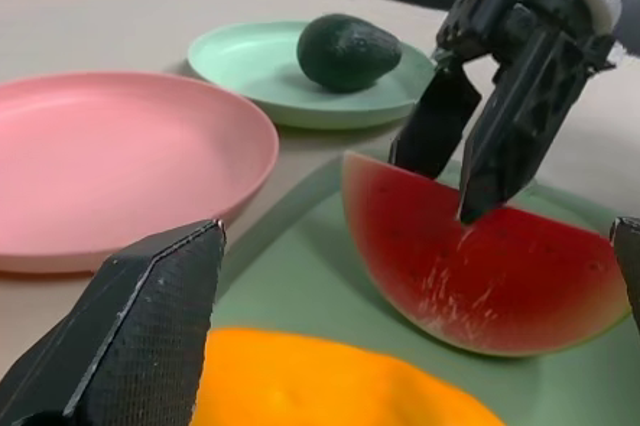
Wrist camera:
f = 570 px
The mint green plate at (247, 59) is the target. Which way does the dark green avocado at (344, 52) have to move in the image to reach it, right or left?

left

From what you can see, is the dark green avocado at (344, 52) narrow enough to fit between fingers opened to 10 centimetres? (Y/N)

Y

